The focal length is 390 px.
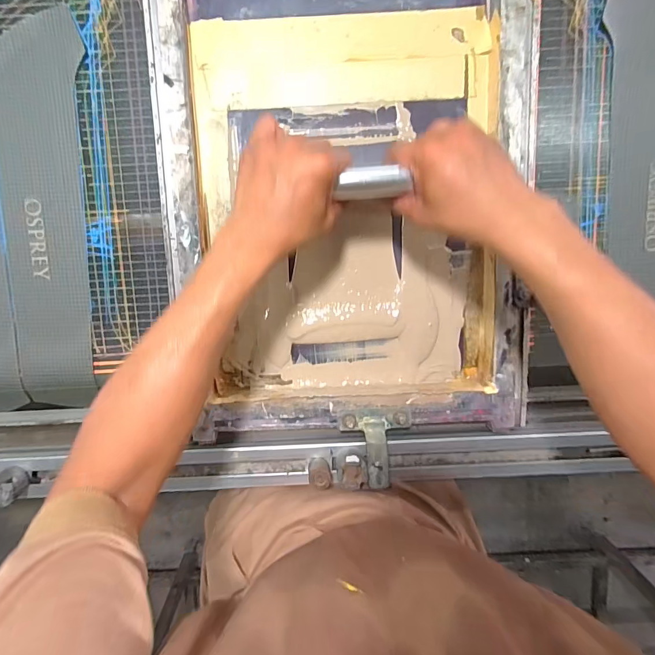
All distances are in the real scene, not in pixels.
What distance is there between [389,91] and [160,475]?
1.419ft

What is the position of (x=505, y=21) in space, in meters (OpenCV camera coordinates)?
(0.180, -0.313, 0.383)

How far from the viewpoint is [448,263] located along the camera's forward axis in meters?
0.462

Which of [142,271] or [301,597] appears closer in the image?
[301,597]

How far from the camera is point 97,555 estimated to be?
0.225 metres

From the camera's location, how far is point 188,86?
1.253 ft

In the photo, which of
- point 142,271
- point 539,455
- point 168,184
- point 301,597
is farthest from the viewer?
point 539,455

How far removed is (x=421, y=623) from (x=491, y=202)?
27.8 centimetres

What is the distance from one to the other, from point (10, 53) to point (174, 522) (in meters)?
1.386

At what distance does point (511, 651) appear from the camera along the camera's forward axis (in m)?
0.233

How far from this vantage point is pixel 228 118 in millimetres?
408

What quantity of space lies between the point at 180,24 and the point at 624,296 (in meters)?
0.460

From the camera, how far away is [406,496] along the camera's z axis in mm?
501

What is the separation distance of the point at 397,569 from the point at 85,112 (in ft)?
1.731

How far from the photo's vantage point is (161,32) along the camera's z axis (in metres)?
0.365

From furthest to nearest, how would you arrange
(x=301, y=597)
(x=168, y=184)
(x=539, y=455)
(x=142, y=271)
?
(x=539, y=455)
(x=142, y=271)
(x=168, y=184)
(x=301, y=597)

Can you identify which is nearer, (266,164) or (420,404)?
(266,164)

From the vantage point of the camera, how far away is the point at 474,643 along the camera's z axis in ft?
0.785

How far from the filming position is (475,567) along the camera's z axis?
0.303 metres

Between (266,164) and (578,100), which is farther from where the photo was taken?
(578,100)

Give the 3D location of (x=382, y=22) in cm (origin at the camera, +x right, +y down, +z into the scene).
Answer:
(5.8, -32.8, 39.5)

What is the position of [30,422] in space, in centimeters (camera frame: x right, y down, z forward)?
(-37.4, 11.7, 48.3)

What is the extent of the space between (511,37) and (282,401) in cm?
45.5
